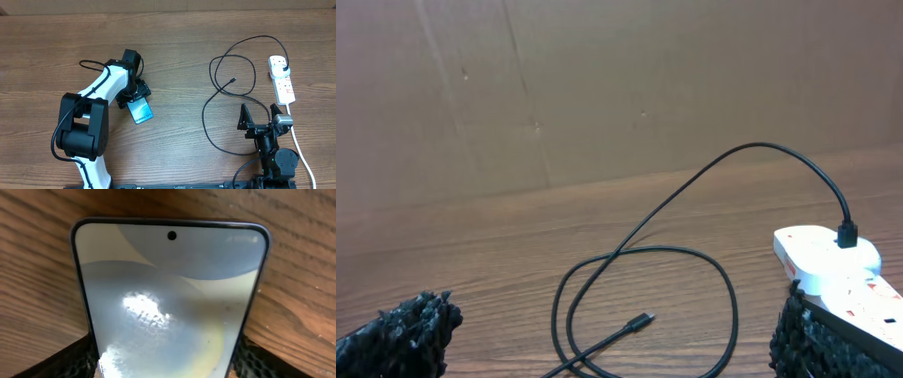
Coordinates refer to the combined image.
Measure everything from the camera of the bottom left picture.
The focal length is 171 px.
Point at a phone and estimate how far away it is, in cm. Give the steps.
Pixel: (170, 294)
Edge pixels: (83, 297), (253, 297)
Apparent size = 253 - 83 = 170 px
Physical size ~ 7.8 cm
Depth = focal length * physical size / apparent size = 171 * 7.8 / 170 = 7.8 cm
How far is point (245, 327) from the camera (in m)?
0.096
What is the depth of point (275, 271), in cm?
8.1
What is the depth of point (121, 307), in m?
0.077
